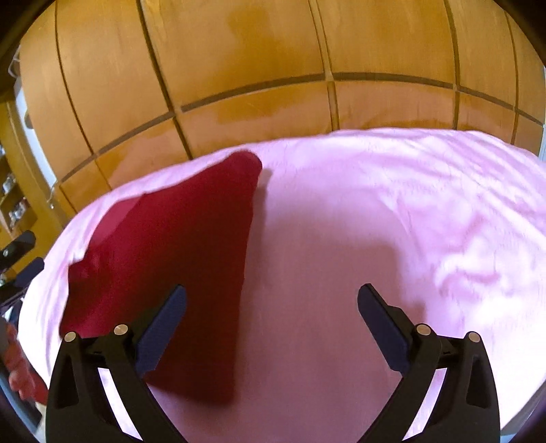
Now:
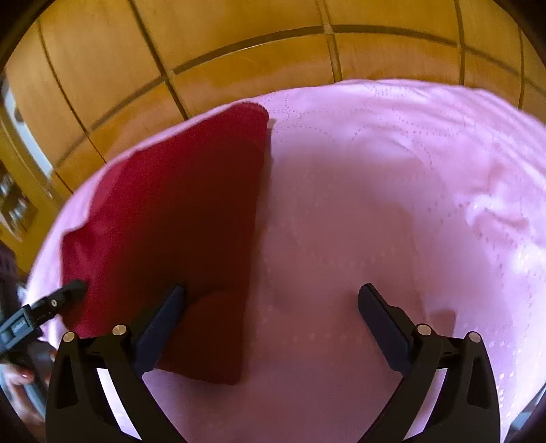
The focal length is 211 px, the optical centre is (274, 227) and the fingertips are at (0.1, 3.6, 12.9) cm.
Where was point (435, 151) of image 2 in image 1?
[417, 211]
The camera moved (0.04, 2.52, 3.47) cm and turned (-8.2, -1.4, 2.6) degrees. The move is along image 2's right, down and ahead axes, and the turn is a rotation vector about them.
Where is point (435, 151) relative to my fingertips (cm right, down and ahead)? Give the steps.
Match in image 1: (417, 211)
Lens distortion: too large to triangulate
Depth by eye ≈ 16.7 cm
Right of the camera ≈ 17.5 cm
Down from the camera ≈ -8.3 cm
From the fingertips = (right, down, depth) − fingertips = (17.5, -8.3, 16.7) − (0.1, 3.6, 12.9) = (17.4, -11.9, 3.8) cm
Between the fingers? no
